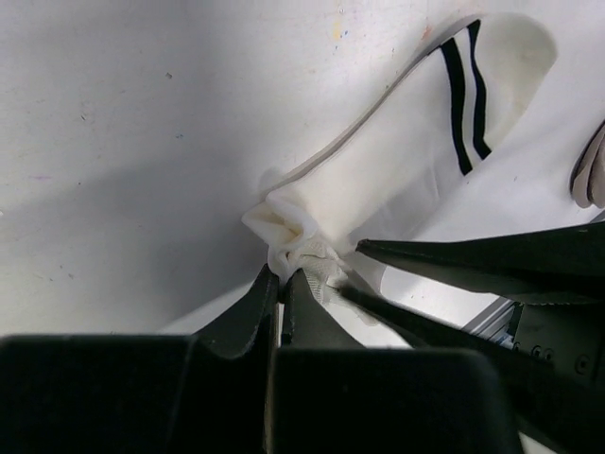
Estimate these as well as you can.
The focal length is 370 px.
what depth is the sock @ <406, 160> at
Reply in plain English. Along the camera's viewing axis, the sock @ <406, 160> is 0.172 meters out.
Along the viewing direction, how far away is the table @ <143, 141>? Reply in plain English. In this image, the depth of the table @ <143, 141> is roughly 0.107 meters.
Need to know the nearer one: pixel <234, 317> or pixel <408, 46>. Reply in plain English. Looking at pixel <234, 317> and pixel <408, 46>, what sits nearer the lens is pixel <234, 317>.
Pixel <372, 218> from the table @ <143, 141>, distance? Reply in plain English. The 3D distance between pixel <372, 218> and the table @ <143, 141> comes to 0.109 meters.
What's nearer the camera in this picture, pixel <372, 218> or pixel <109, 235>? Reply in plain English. Depth-wise, of pixel <372, 218> and pixel <109, 235>, the nearer is pixel <109, 235>.
